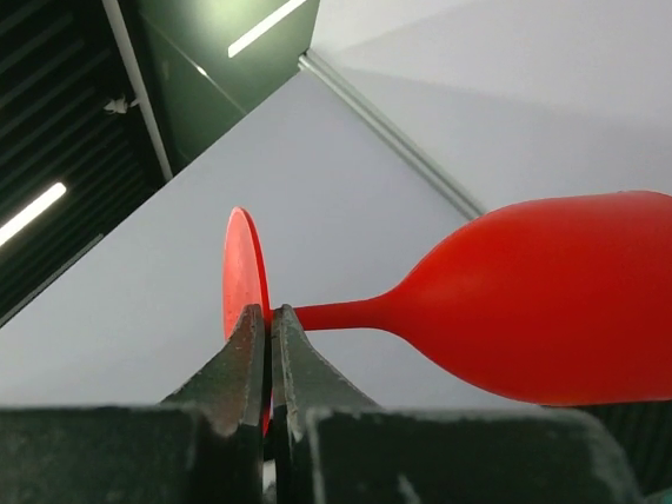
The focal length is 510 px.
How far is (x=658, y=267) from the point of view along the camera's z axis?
153 mm

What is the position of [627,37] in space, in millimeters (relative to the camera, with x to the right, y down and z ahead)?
(321, -239, 606)

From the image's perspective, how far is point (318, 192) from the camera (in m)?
0.99

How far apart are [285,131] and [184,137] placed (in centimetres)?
187.2

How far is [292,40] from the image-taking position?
53.65 inches

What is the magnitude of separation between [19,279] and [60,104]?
132.2 cm

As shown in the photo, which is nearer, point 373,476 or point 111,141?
point 373,476

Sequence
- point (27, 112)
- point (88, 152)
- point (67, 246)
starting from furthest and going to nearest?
1. point (67, 246)
2. point (88, 152)
3. point (27, 112)

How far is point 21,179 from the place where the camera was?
228.1 centimetres

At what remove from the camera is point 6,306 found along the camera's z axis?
300.3 cm

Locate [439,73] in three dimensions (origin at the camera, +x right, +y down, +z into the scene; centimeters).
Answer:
(16.3, -28.6, 84.1)

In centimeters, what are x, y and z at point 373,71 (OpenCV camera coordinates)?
(6.6, -33.2, 95.0)

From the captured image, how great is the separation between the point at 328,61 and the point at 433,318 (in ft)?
3.12

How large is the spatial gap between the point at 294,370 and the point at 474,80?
0.79 metres

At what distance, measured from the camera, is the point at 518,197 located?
3.024ft

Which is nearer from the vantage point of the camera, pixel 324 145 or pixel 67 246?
pixel 324 145

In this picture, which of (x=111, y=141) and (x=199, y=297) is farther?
(x=111, y=141)

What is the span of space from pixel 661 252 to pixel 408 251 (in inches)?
33.01

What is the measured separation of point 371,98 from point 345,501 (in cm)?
103.1

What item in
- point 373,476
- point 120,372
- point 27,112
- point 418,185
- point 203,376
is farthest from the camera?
point 27,112

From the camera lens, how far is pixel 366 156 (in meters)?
1.02

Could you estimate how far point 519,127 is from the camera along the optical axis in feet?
2.65

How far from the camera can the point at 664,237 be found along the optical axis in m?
0.16
